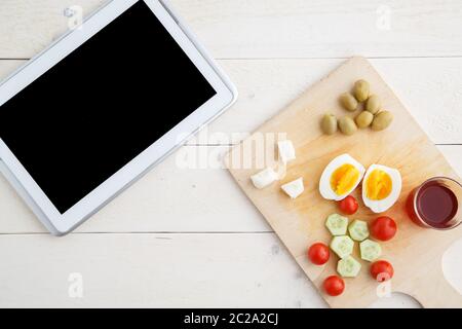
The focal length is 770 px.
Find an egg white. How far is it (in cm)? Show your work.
Position in the image: (390, 197)
Edges: (375, 212), (390, 168)
Size in pixels = sqrt((390 - 375)^2 + (212 - 168)^2) = 46 px
Real size ≈ 5.2 cm
Distance from the camera = focal length * real size / size in pixels = 770 * 5.2 / 46 = 87.0 cm
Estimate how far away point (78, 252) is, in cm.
87.2
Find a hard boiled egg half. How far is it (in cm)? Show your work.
Position in the image: (381, 187)
Edges: (376, 212), (385, 167)
Size in pixels = sqrt((385 - 376)^2 + (212 - 167)^2) = 46 px
Real size ≈ 5.1 cm
Distance from the camera = focal length * real size / size in pixels = 770 * 5.1 / 46 = 85.4 cm
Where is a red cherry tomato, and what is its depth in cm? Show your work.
Position in the image: (383, 228)
Edges: (371, 230), (395, 226)
Size in pixels = sqrt((395 - 371)^2 + (230 - 226)^2) = 24 px
Real size ≈ 2.8 cm
Distance from the camera = focal length * real size / size in pixels = 770 * 2.8 / 24 = 89.8 cm
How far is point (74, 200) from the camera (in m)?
0.849
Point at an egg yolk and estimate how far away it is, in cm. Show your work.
Position in the image: (344, 179)
Edges: (335, 191), (353, 166)
Size in pixels = sqrt((353 - 335)^2 + (191 - 166)^2) = 31 px
Real size ≈ 3.5 cm
Distance from the camera = focal length * real size / size in pixels = 770 * 3.5 / 31 = 86.9 cm
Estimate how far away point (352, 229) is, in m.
0.862
